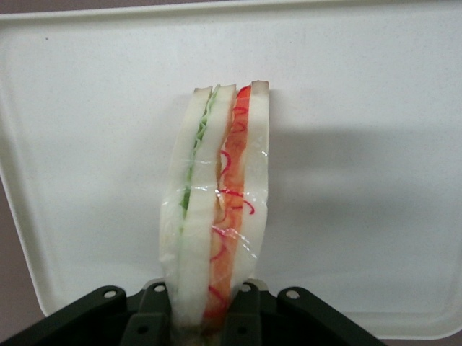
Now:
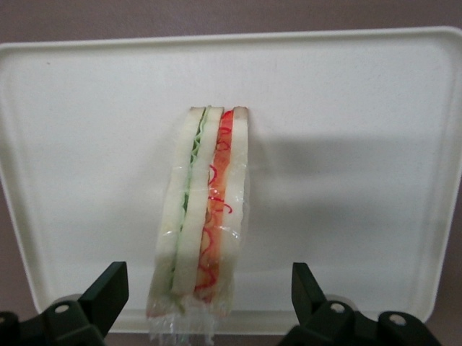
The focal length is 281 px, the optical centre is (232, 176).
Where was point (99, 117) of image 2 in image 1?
[105, 99]
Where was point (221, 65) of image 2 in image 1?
[242, 37]
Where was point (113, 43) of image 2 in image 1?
[119, 14]
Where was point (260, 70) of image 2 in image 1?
[287, 42]
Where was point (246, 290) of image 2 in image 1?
hidden
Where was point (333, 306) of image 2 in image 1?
on the gripper
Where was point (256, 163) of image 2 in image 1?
[280, 150]
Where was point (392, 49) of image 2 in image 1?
[443, 13]
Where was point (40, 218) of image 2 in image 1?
[43, 212]
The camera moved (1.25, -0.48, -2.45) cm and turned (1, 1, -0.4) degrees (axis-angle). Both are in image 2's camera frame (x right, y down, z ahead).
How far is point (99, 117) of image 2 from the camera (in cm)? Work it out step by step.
In image 1: (105, 99)
Lens distortion: small
Corrected for the turn = (105, 99) rotated by (-1, -1, 0.4) degrees = (100, 103)
Shift in y = 103 - 117 = -14 px
Pixels from centre = 103 - 176 = -73 px
Depth = (focal length * move down - pixels from centre * move ahead) / shift = (281 * (-0.48) - (-73) * (-2.45)) / (-14) = (-134.88 - 178.85) / (-14) = -313.73 / (-14) = 22.4 cm
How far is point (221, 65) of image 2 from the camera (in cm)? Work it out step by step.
In image 1: (242, 37)
Lens distortion: small
Corrected for the turn = (242, 37) rotated by (-1, -1, 0.4) degrees = (238, 43)
Shift in y = 43 - 65 = -22 px
Pixels from centre = 43 - 176 = -133 px
Depth = (focal length * move down - pixels from centre * move ahead) / shift = (281 * (-0.48) - (-133) * (-2.45)) / (-22) = (-134.88 - 325.85) / (-22) = -460.73 / (-22) = 20.9 cm
